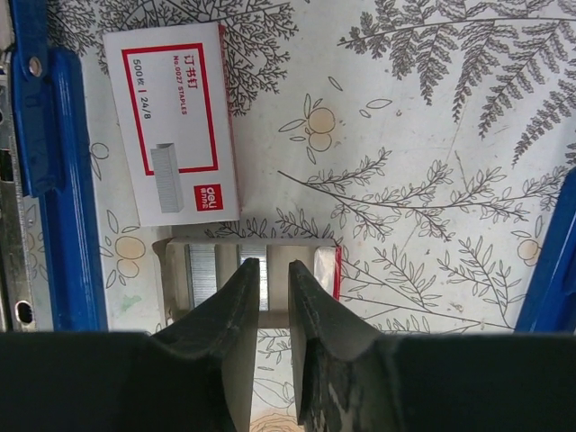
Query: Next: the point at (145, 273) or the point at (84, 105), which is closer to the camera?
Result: point at (84, 105)
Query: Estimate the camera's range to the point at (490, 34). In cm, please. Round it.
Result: 14
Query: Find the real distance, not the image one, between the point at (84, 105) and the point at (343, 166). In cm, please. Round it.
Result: 10
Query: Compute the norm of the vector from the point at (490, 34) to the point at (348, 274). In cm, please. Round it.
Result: 10
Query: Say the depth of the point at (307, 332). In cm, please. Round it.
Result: 8
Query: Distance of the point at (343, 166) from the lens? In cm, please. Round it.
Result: 15
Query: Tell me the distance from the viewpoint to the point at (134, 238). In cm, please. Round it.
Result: 16
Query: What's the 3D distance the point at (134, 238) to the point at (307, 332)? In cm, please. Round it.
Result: 11
